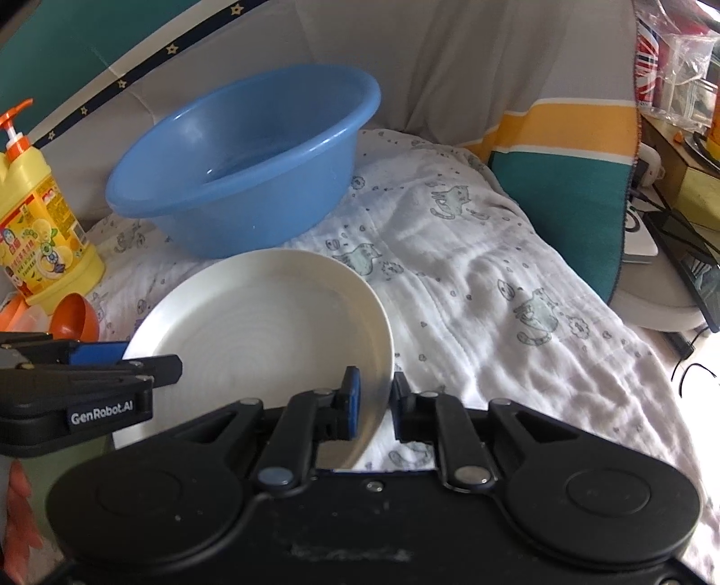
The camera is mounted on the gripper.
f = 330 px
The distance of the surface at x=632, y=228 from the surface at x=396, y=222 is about 25 centimetres.
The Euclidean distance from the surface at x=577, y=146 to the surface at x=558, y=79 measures 8 centimetres.
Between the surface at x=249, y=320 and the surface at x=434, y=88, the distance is 36 centimetres.
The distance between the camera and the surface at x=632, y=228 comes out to 27 centimetres.
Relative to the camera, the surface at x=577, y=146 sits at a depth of 25 centimetres.
